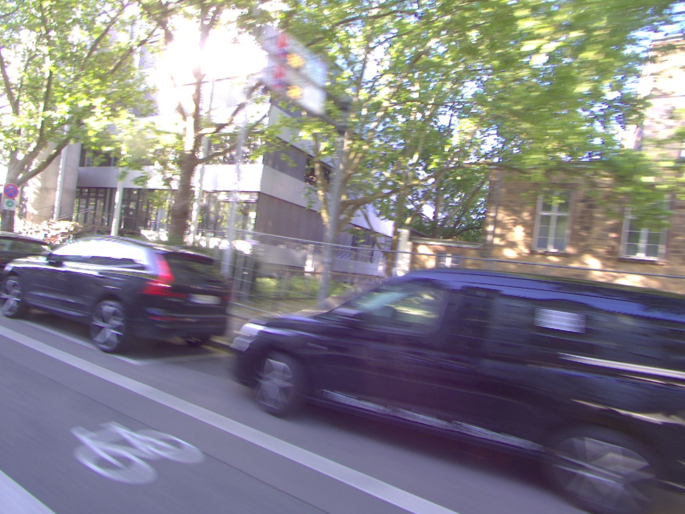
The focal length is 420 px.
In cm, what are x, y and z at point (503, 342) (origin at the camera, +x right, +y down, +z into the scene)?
(140, 72, 376)

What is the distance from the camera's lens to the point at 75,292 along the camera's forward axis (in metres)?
6.27

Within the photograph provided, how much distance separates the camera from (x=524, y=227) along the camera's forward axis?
21.7 meters

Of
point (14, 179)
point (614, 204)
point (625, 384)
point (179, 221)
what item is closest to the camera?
point (625, 384)

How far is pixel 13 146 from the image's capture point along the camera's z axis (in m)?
16.9

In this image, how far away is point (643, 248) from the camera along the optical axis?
19522 mm

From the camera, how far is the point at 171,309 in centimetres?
584

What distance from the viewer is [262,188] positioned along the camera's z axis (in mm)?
26815

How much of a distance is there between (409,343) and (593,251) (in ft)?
64.4

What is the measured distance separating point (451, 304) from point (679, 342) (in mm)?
1731

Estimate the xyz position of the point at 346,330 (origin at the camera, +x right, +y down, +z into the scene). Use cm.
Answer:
(4, 70, 418)

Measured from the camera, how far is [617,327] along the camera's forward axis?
11.2 ft

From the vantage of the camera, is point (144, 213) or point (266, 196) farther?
point (144, 213)

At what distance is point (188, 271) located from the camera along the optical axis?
6.22m

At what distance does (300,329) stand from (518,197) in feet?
66.5

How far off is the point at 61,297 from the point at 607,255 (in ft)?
70.1

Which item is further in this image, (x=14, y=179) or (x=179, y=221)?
(x=14, y=179)

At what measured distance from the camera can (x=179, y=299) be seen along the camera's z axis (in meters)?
5.97

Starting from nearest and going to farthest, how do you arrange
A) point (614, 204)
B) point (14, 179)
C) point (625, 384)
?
point (625, 384)
point (14, 179)
point (614, 204)

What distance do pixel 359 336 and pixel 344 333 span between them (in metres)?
0.16

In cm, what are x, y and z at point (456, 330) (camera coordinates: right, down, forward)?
(104, 65, 394)

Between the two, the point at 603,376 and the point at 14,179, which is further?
the point at 14,179

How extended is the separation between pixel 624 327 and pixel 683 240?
19.5m
